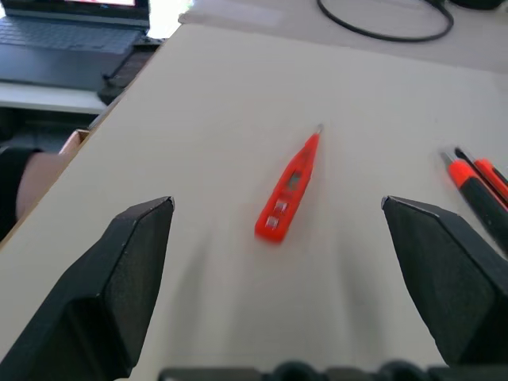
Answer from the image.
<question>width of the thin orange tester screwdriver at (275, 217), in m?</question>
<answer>0.016m</answer>
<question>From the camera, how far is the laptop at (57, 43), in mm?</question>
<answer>569mm</answer>
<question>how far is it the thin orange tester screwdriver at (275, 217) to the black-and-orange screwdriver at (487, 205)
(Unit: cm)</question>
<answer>13.3cm</answer>
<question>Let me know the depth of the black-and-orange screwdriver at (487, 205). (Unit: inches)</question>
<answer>7.4in</answer>
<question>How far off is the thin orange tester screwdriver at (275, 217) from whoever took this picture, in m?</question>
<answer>0.170m</answer>
